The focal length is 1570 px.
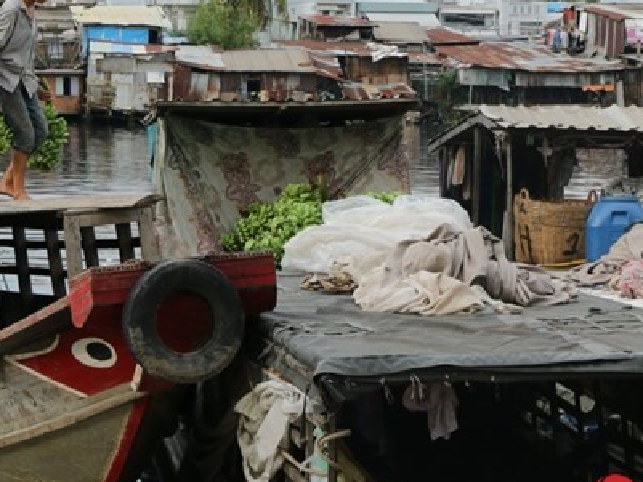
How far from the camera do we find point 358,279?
26.8 feet

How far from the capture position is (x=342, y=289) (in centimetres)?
814

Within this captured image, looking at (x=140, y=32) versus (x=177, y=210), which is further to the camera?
(x=140, y=32)

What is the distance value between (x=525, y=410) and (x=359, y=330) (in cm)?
254

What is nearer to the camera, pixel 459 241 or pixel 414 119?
pixel 459 241

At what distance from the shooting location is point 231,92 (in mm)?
45588

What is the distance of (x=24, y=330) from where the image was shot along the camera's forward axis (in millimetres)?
6751

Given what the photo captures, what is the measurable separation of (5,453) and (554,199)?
9.12 m

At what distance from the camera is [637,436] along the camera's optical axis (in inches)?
301

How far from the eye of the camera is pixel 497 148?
15397 millimetres

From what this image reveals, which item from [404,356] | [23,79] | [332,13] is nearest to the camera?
[404,356]

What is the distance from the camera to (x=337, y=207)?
986 centimetres

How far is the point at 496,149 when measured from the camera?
15.6m

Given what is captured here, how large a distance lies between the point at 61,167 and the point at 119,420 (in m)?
27.8

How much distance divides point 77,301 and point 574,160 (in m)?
10.1

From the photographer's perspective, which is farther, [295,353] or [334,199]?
[334,199]

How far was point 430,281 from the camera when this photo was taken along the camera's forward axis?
740cm

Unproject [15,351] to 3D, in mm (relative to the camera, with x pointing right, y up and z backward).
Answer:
(-1357, -490, -6972)

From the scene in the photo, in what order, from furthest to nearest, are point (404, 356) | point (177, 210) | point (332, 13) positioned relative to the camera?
point (332, 13), point (177, 210), point (404, 356)

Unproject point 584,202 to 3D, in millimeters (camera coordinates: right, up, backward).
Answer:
(2321, 340, -13882)

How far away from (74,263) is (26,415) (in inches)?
43.2

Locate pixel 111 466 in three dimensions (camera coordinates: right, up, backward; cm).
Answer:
(-96, -103, -721)

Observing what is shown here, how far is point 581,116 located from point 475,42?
42037 mm
